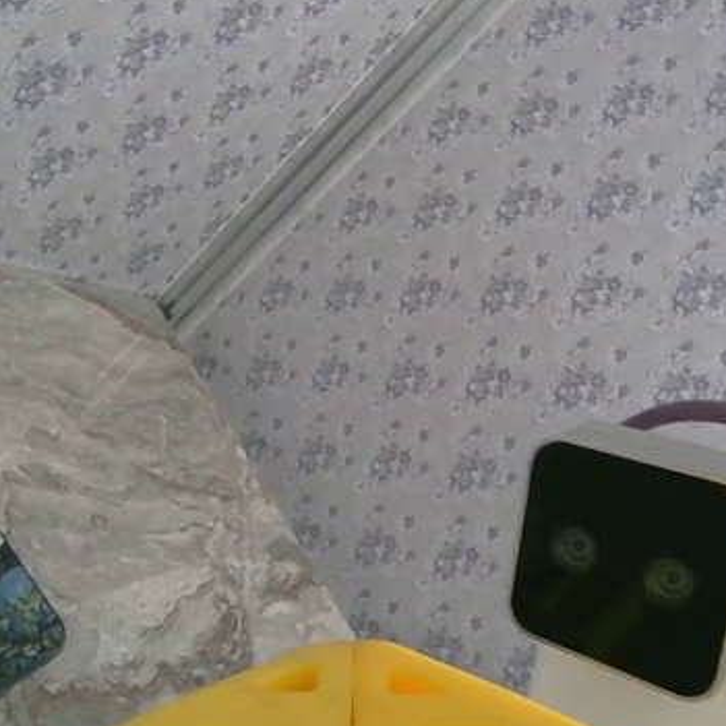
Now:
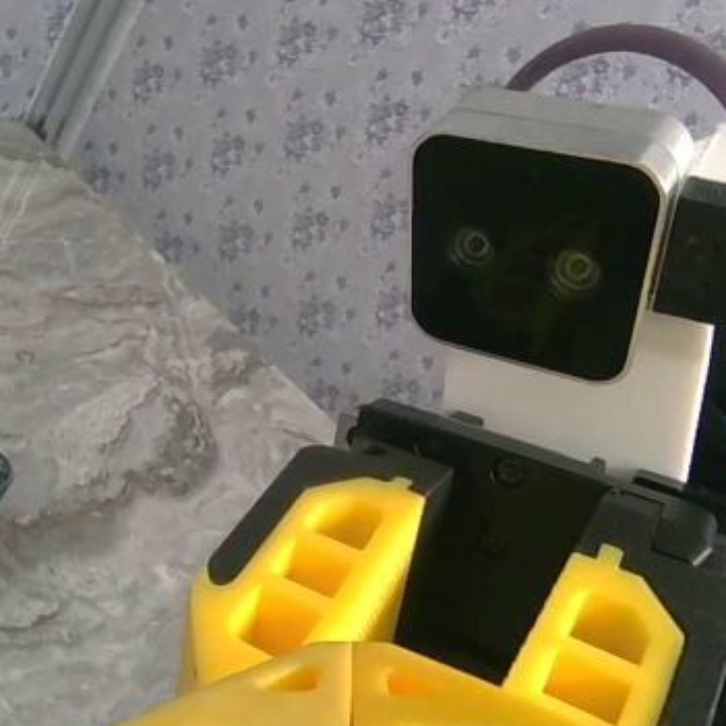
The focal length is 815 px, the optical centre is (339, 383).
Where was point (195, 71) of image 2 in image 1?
[322, 296]
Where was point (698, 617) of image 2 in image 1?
moved
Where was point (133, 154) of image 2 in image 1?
[244, 352]
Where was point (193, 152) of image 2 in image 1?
[299, 365]
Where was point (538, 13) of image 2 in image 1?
[650, 324]
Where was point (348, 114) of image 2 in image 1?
[453, 368]
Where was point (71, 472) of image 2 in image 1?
[109, 649]
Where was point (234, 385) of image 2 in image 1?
[283, 598]
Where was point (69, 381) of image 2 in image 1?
[132, 555]
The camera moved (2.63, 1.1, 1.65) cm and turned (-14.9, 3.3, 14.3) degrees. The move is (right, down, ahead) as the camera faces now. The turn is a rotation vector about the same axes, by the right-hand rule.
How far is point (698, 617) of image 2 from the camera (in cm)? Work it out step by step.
In image 1: it moved, so can't triangulate
Depth ≈ 11.9 cm
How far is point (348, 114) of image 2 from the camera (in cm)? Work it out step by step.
In image 1: (453, 368)
Lens distortion: small
Corrected for the turn = (453, 368) rotated by (14.9, -3.3, -14.3) degrees = (375, 130)
Shift in x = 375 − 348 = 27 px
Pixels from centre = 375 − 339 = 36 px
Depth = (focal length × move right − pixels from centre × move ahead) ÷ shift = (815 × 2.63 − 36 × 1.65) ÷ 27 = (2143.45 − 59.4) ÷ 27 = 2084.05 ÷ 27 = 77.2 cm
